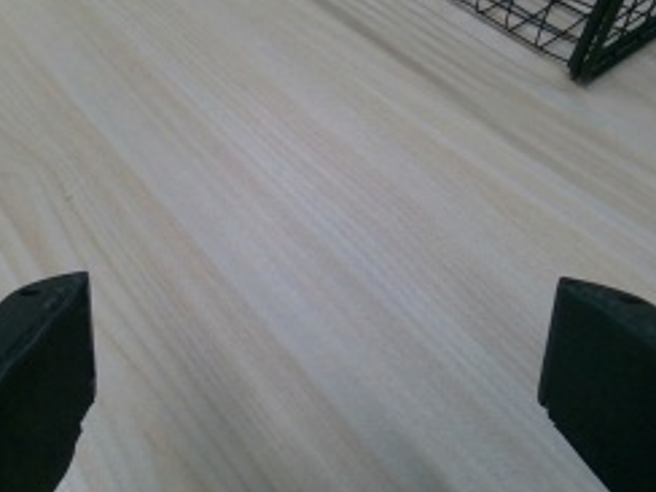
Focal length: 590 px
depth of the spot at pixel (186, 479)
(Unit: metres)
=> Approx. 0.131m
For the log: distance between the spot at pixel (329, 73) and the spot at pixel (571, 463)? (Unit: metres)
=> Approx. 0.141m
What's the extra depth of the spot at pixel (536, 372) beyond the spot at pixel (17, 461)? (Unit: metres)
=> Approx. 0.083m
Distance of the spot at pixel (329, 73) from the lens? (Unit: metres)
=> Approx. 0.207m
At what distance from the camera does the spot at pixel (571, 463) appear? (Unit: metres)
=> Approx. 0.136m
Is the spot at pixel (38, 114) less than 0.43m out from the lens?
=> Yes
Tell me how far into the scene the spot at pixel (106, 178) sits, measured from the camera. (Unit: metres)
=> Approx. 0.179m
